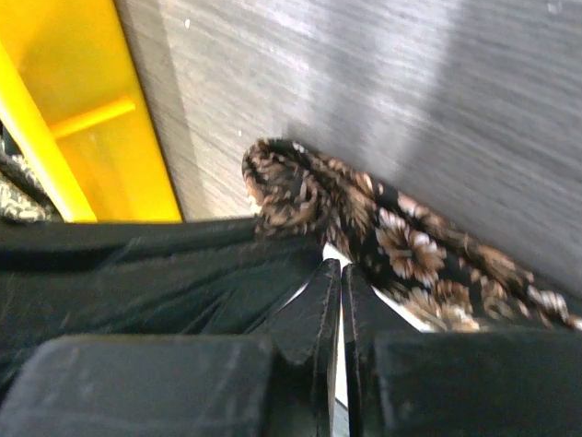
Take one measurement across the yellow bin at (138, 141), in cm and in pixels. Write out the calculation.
Real span ≈ 6.1 cm
Edge pixels: (7, 128), (140, 86)
Span in pixels = √((140 − 7)² + (128 − 86)²) = 139 px
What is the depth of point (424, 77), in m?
0.099
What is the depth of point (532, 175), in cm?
9.4
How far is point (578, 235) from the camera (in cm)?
9.5
